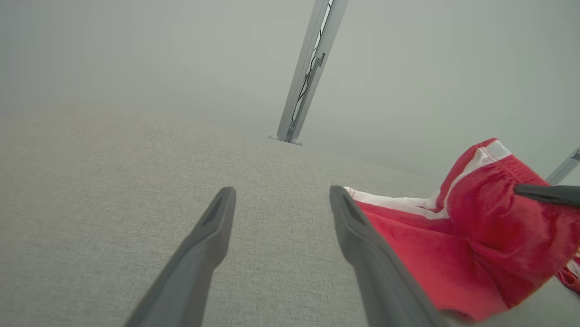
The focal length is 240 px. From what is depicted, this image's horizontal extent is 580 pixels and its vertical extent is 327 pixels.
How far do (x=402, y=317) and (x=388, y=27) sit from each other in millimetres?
668

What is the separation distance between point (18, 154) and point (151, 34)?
0.437m

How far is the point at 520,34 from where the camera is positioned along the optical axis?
579 millimetres

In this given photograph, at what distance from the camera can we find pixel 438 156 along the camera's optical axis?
781mm

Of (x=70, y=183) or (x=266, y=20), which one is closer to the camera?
(x=70, y=183)

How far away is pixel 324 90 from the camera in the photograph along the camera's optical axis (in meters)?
0.658

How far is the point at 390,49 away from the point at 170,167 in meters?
0.590

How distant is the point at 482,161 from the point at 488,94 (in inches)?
23.97

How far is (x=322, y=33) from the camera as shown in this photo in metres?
0.573

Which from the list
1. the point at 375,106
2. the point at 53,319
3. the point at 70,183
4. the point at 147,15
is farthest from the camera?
the point at 375,106

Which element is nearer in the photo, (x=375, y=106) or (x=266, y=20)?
(x=266, y=20)

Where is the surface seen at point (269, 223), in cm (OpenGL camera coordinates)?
(-2.2, -6.3, -25.0)

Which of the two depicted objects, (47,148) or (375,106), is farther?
(375,106)

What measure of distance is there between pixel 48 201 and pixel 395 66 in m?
0.712

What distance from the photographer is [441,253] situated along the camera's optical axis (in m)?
0.253

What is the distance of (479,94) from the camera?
2.182 ft

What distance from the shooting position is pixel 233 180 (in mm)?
294

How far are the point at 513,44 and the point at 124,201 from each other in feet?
2.935

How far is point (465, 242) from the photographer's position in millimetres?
260

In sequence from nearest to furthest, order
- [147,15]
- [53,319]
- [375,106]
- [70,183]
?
[53,319] → [70,183] → [147,15] → [375,106]

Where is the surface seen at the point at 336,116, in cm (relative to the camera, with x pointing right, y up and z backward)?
(13.5, 13.9, -70.2)

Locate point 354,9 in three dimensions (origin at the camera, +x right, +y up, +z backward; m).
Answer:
(0.153, 0.362, -0.549)

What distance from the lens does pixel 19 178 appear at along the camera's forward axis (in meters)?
0.211
